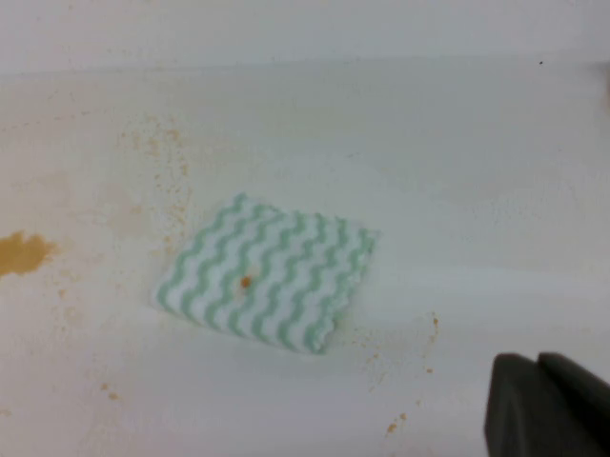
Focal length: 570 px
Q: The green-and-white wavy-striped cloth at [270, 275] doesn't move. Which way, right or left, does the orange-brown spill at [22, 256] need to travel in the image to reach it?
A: right
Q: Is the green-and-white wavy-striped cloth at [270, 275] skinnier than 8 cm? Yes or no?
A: no
